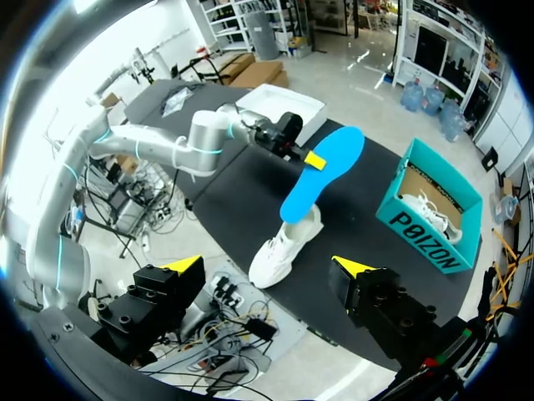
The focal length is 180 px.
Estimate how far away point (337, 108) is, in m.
1.80
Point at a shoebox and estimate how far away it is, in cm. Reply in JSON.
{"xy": [417, 236], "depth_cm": 38.5}
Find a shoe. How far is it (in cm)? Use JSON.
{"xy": [279, 251], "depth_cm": 42.8}
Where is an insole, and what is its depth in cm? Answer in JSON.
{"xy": [320, 172], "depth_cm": 35.8}
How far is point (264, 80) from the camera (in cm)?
172.3
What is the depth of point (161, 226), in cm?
158.7
